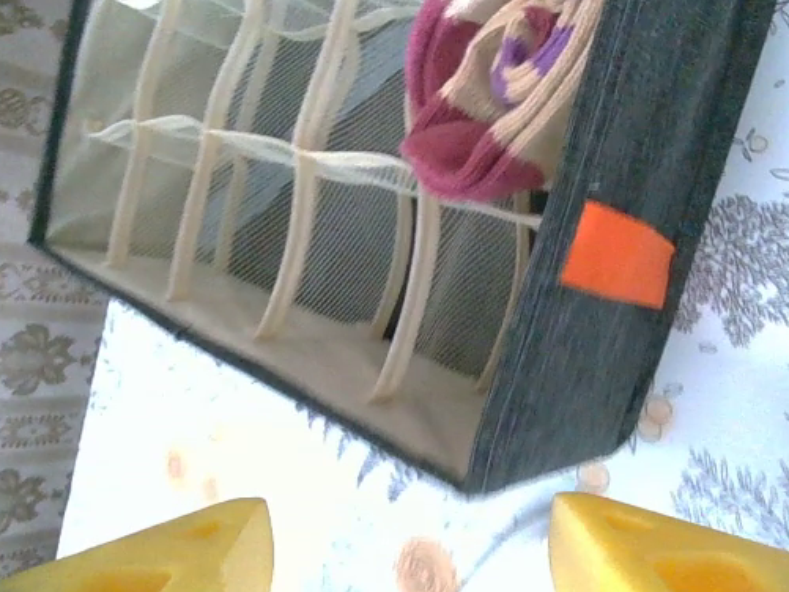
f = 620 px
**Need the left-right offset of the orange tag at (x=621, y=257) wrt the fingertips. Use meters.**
0.056 to the right

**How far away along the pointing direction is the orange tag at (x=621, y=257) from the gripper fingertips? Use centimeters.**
7.8

